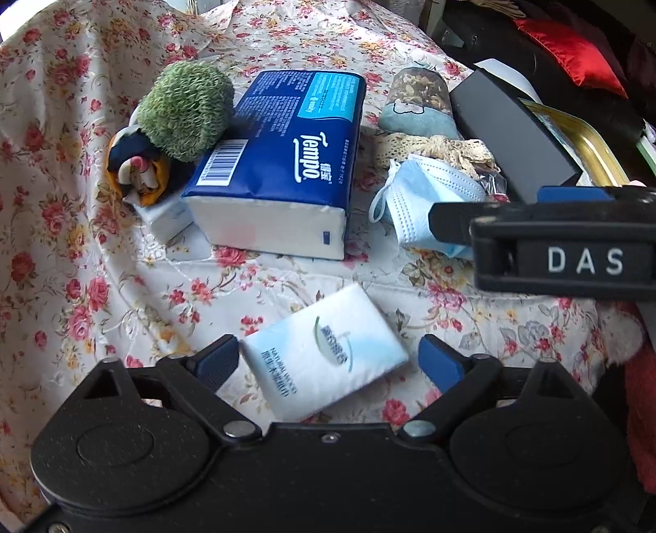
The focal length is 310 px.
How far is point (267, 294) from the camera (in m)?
0.185
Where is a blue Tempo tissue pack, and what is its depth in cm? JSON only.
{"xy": [287, 152], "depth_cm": 16.3}
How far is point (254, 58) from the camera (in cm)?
34.7
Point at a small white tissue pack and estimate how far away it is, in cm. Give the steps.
Location: (324, 357)
Edges: (300, 310), (347, 395)
Span in pixels = √((347 − 300)² + (395 − 310)²) = 97 px
Physical span ≈ 4.6 cm
Distance = focal length × physical span ÷ span in pixels = 310 × 4.6 ÷ 97 = 14.7 cm
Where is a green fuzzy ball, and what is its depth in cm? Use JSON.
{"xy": [185, 110], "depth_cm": 13.7}
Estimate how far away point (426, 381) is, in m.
0.161
